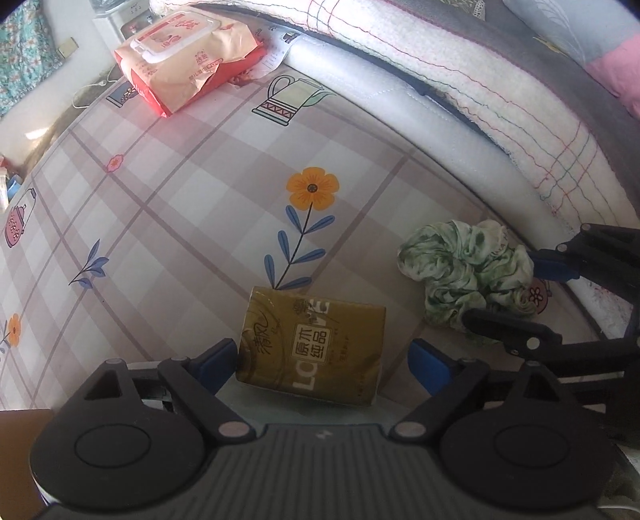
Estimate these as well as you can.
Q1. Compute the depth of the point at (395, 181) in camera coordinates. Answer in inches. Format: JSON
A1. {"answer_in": 8.4}

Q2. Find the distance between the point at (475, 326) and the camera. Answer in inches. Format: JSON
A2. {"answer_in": 6.0}

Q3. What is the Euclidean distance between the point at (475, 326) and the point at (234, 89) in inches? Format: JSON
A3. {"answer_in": 11.4}

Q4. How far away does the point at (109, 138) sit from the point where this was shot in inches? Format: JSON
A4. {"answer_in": 9.2}

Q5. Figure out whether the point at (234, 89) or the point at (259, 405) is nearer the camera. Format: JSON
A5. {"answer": "point at (259, 405)"}

